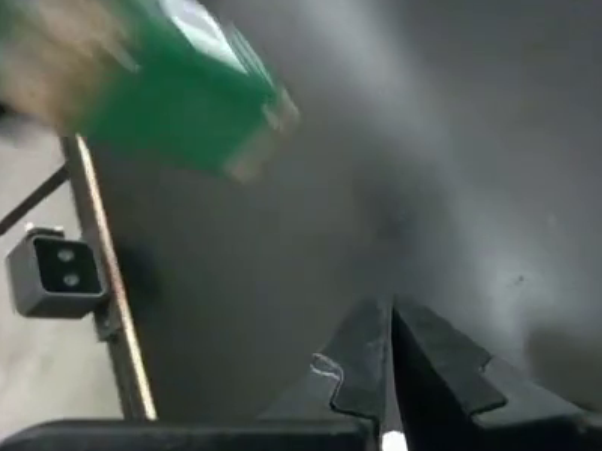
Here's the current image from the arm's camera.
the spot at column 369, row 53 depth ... 270mm
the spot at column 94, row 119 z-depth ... 138mm
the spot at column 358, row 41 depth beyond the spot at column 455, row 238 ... 51mm
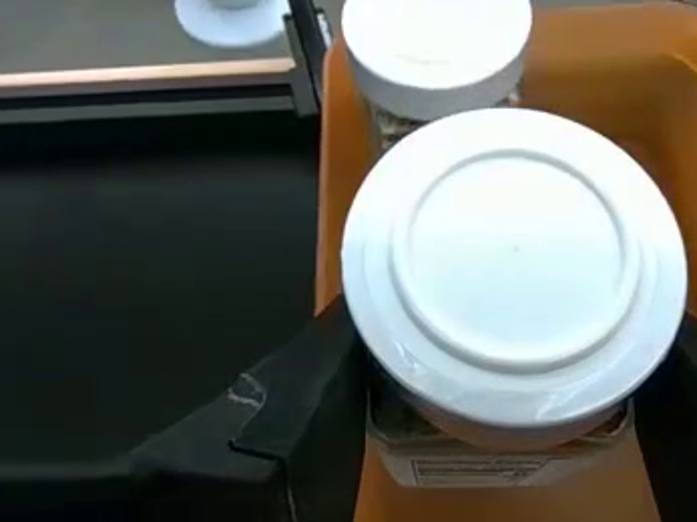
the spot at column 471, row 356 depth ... 81mm
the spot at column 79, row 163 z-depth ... 292mm
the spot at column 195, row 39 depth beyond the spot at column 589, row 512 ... 1270mm
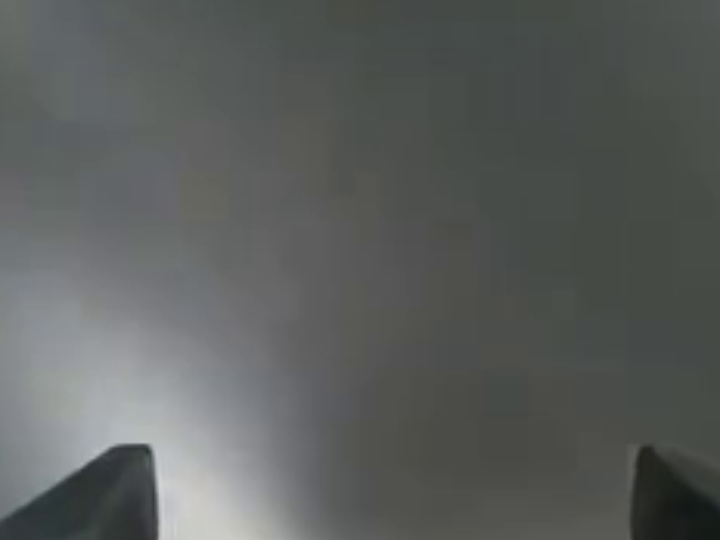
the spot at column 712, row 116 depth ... 304mm
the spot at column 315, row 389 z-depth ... 296mm
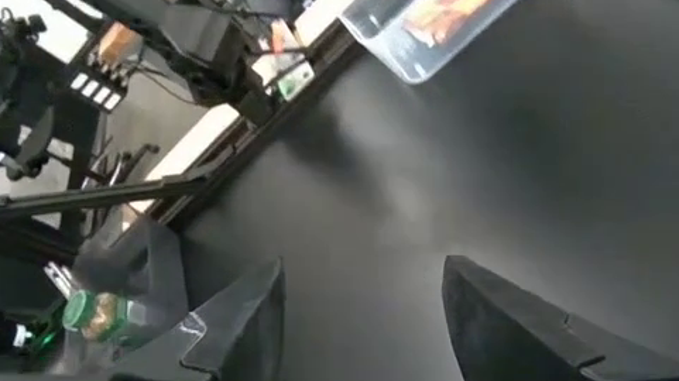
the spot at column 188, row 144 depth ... 761mm
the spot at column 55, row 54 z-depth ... 1798mm
